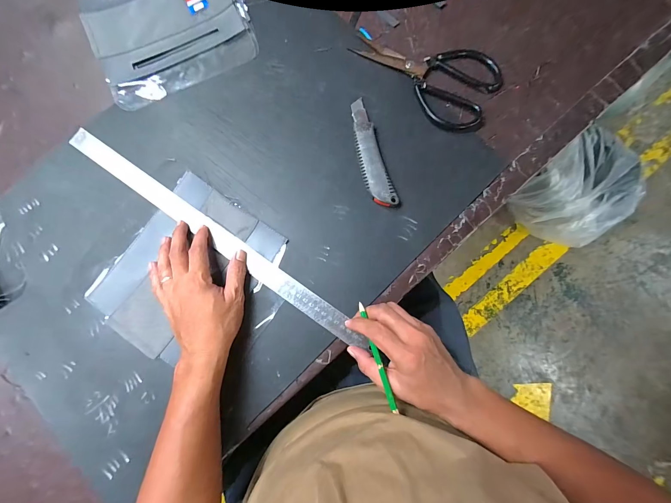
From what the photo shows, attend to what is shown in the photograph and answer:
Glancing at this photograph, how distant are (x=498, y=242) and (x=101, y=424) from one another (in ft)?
4.184

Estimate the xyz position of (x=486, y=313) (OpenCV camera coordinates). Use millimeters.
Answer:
(583, 242, 1138)

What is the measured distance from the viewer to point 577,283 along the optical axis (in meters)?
1.157

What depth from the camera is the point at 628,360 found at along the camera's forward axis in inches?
43.48

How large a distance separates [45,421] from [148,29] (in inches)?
22.64

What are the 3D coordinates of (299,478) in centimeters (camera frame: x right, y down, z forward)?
(-3.5, 21.9, 28.3)

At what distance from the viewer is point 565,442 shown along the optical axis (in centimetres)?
30.9

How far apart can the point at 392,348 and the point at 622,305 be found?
1362 mm

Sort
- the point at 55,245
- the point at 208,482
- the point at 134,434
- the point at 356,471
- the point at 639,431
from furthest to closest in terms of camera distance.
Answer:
the point at 639,431, the point at 55,245, the point at 134,434, the point at 208,482, the point at 356,471

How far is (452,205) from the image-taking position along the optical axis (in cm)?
40.6

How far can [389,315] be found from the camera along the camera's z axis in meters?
0.331

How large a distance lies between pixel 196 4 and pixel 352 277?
490 millimetres

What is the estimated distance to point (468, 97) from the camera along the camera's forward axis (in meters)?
0.431

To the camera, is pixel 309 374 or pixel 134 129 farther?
pixel 134 129

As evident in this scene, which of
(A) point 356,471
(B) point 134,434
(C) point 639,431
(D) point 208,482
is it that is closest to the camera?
(A) point 356,471

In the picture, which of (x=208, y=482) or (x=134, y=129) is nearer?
(x=208, y=482)

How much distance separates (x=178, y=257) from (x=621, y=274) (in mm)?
1573

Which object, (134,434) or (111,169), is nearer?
(134,434)

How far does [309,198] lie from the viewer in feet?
1.344

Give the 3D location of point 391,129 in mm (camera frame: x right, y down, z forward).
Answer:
(80, -176, 424)

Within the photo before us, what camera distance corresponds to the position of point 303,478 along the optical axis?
28.0 centimetres

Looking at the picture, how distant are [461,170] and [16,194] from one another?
637mm

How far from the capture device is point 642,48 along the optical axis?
1.451 feet
